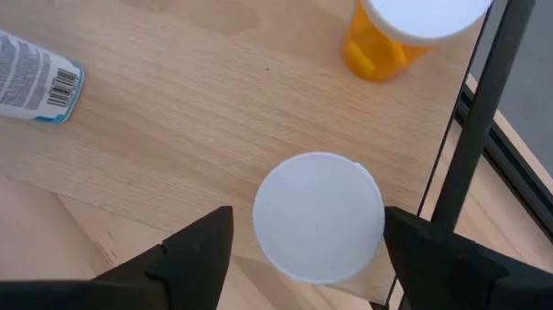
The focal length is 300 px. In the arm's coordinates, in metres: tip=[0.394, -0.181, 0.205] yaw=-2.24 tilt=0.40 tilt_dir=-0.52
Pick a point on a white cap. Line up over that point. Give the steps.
White cap: pixel (319, 214)
Where the gripper would land: (312, 216)
Gap right in the picture: about 0.002 m
Gap up in the picture: about 0.002 m
Picture right, in the arm's axes = (cos(yaw), sin(yaw)) = (cos(-2.24), sin(-2.24)) = (-0.620, -0.784)
Picture up, in the arm's axes = (-sin(yaw), cos(yaw)) = (0.784, -0.620)
Move = gap right * picture right + gap up * picture up = 0.002 * (-0.620, -0.784) + 0.002 * (0.784, -0.620) = (0.000, -0.003) m
New position = tip + move = (0.394, -0.181) + (0.000, -0.003) = (0.394, -0.184) m
Length of the move = sqrt(0.000^2 + (-0.003)^2) = 0.003 m
Already lined up (within 0.02 m)? 0.003 < 0.02, so yes
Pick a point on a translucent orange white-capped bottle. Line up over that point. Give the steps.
Translucent orange white-capped bottle: pixel (398, 26)
Where the gripper would land: (312, 216)
Gap right in the picture: about 0.029 m
Gap up in the picture: about 0.065 m
Picture right, in the arm's axes = (cos(yaw), sin(yaw)) = (cos(-2.24), sin(-2.24)) = (-0.620, -0.784)
Picture up, in the arm's axes = (-sin(yaw), cos(yaw)) = (0.784, -0.620)
Move = gap right * picture right + gap up * picture up = 0.029 * (-0.620, -0.784) + 0.065 * (0.784, -0.620) = (0.033, -0.063) m
New position = tip + move = (0.394, -0.181) + (0.033, -0.063) = (0.427, -0.244) m
Length of the move = sqrt(0.033^2 + (-0.063)^2) = 0.071 m
Already lined up (within 0.02 m)? 0.071 >= 0.02, so no
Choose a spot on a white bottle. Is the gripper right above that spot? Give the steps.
White bottle: pixel (38, 79)
Where the gripper would land: (312, 216)
Gap right in the picture: about -0.128 m
Gap up in the picture: about 0.061 m
Picture right, in the arm's axes = (cos(yaw), sin(yaw)) = (cos(-2.24), sin(-2.24)) = (-0.620, -0.784)
Picture up, in the arm's axes = (-sin(yaw), cos(yaw)) = (0.784, -0.620)
Move = gap right * picture right + gap up * picture up = -0.128 * (-0.620, -0.784) + 0.061 * (0.784, -0.620) = (0.127, 0.063) m
New position = tip + move = (0.394, -0.181) + (0.127, 0.063) = (0.521, -0.118) m
Length of the move = sqrt(0.127^2 + 0.063^2) = 0.142 m
Lined up (within 0.02 m)? 0.142 >= 0.02, so no
